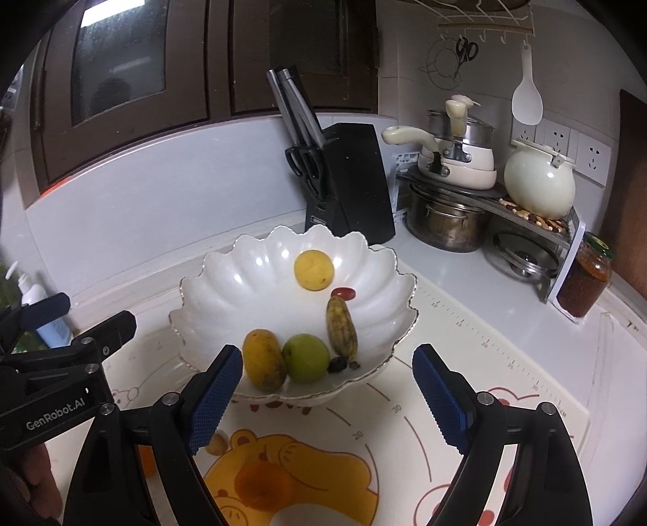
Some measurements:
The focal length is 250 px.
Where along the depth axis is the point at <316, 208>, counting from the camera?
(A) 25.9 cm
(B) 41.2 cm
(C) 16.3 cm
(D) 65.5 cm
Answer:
B
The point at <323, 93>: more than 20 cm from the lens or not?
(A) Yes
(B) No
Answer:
A
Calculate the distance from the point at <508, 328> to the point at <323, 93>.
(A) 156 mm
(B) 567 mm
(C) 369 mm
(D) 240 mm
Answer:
B
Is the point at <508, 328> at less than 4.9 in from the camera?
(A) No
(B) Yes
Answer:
A
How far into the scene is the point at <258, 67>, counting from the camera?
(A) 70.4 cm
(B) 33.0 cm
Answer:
B
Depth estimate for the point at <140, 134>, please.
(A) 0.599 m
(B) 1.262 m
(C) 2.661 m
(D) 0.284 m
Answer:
D
